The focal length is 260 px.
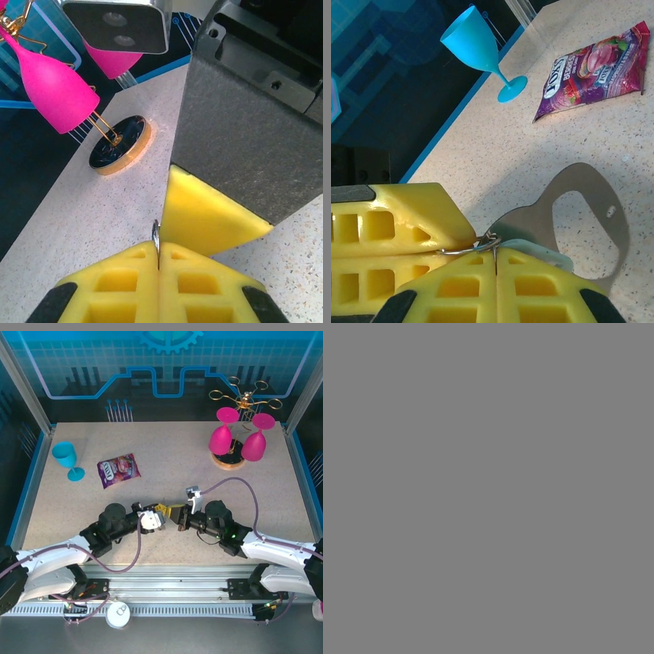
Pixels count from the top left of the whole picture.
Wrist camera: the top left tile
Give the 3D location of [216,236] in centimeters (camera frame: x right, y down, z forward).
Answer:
(1.8, 2.4, 8.3)

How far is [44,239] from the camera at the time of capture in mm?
503

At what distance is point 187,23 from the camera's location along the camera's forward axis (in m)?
0.668

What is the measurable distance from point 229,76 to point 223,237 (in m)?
0.048

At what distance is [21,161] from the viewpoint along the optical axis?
1.991ft

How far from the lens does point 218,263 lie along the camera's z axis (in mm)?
75

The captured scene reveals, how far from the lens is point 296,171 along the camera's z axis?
0.237 ft

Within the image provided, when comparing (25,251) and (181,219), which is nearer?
(181,219)

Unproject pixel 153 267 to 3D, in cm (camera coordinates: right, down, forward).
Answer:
(-0.2, 2.9, 7.2)

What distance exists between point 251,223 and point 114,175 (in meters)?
0.450

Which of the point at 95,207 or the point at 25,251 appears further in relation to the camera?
the point at 25,251

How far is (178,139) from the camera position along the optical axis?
7.6 centimetres

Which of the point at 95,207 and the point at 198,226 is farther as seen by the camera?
the point at 95,207

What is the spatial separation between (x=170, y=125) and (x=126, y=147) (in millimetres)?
95

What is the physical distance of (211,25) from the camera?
3.06 inches

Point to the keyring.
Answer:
(155, 234)

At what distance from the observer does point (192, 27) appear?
2.193 feet

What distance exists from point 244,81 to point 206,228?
0.148ft
